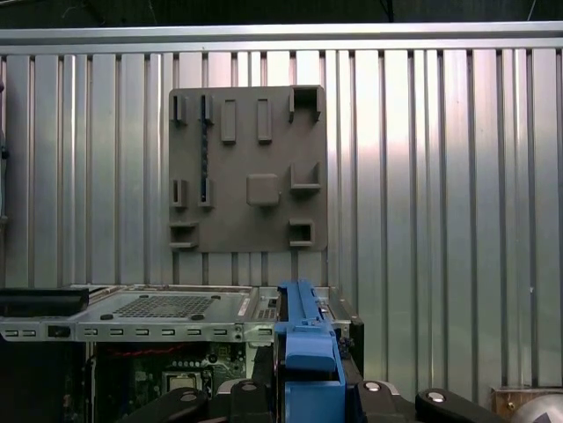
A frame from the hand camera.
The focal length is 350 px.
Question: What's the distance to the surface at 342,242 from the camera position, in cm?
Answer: Depth: 46.1 centimetres.

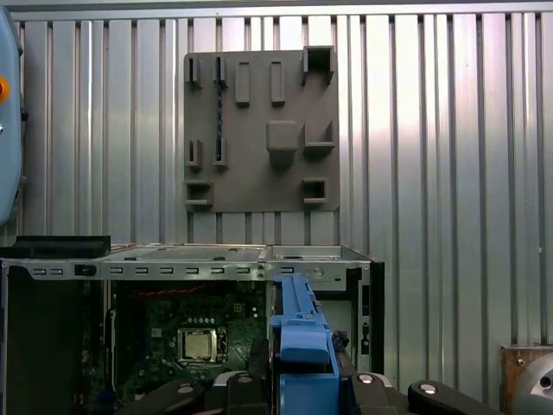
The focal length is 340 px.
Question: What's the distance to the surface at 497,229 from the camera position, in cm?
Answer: Depth: 45.7 centimetres.

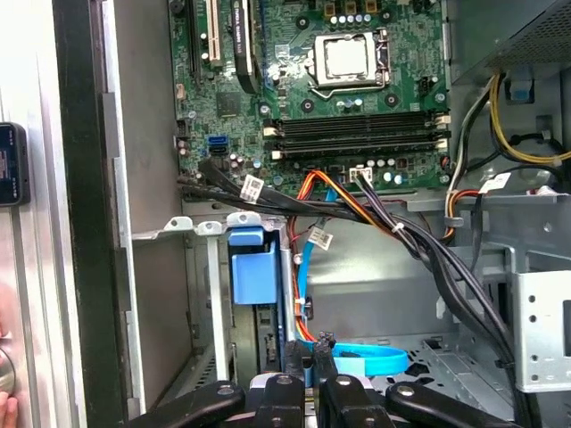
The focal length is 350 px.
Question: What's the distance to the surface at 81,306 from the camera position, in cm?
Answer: Depth: 16.9 centimetres.

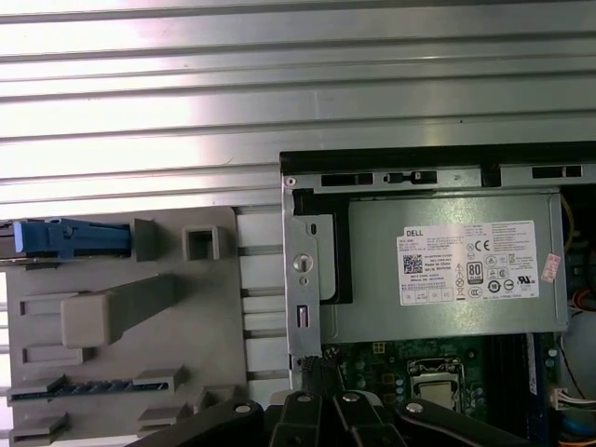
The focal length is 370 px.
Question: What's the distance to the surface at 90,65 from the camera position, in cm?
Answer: Depth: 35.5 centimetres.

